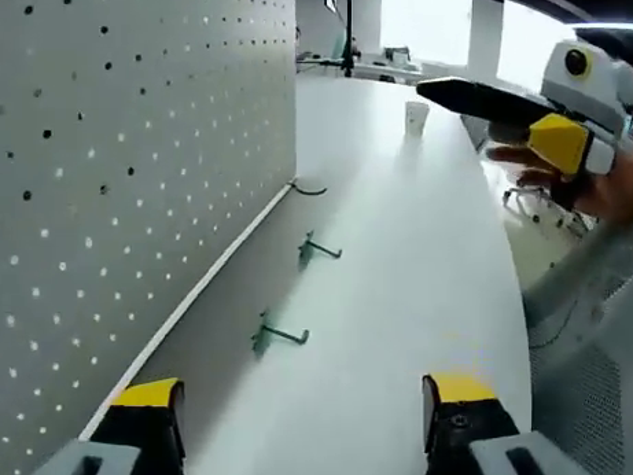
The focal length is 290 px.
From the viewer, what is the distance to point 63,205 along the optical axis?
0.122m

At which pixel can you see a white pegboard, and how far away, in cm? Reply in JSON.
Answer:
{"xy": [77, 186], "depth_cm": 12.9}

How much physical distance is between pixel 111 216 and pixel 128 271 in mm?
47

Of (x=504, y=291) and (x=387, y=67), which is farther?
(x=387, y=67)

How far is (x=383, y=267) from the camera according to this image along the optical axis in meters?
0.324

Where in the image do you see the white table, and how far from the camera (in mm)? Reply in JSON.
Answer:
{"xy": [392, 324], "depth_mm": 261}

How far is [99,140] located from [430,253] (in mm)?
356

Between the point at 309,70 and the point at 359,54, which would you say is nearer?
the point at 309,70

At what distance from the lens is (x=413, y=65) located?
3.111 metres

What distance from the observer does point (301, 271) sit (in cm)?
31.5

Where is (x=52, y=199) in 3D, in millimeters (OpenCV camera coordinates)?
(-149, -23, 113)

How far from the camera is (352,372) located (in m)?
0.221

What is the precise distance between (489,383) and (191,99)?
358mm

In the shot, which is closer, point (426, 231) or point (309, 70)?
point (426, 231)

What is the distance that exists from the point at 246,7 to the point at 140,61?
149mm

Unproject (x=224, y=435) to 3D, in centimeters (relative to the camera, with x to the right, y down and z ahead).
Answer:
(-6.7, 14.7, 17.1)

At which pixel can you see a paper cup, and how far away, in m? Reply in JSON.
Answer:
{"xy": [415, 118], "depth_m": 0.727}

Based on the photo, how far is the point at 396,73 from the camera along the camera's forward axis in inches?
113.39

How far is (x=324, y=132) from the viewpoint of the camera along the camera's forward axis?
69.6 centimetres

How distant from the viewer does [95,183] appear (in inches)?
5.60
